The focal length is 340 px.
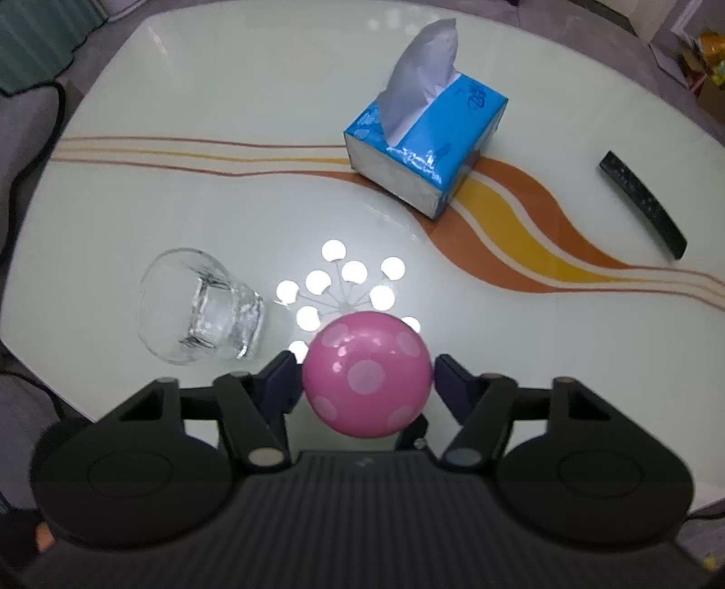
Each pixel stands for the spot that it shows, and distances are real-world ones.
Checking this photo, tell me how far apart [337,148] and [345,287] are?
0.495ft

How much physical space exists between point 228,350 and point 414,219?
0.203 meters

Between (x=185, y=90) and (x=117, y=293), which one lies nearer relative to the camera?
(x=117, y=293)

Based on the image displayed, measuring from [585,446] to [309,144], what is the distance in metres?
0.357

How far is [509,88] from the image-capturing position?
1.150 ft

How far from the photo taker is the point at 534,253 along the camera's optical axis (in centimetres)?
30.7

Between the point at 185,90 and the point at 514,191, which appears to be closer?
the point at 514,191

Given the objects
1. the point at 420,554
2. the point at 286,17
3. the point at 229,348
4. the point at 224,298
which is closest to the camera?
the point at 420,554

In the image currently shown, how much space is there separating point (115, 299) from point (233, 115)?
0.260 meters

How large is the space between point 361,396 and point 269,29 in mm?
537

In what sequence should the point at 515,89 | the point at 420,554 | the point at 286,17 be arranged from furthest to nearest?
the point at 286,17 > the point at 515,89 > the point at 420,554

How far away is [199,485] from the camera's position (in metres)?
0.045

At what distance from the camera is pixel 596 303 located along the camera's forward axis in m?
0.297

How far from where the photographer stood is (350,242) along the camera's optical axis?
31.3cm

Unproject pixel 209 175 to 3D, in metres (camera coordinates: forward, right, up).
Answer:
(0.332, -0.176, 0.122)

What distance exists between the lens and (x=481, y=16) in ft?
1.262

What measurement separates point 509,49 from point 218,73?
1.380 feet

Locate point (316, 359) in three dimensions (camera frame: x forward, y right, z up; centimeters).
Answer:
(13.3, -2.0, -3.0)

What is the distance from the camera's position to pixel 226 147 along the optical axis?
34.0 cm

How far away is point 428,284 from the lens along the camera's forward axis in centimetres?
30.3

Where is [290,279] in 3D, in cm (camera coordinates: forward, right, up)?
(30.7, -7.1, 0.5)

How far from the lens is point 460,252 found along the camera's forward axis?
1.010 ft

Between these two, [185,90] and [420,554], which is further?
[185,90]
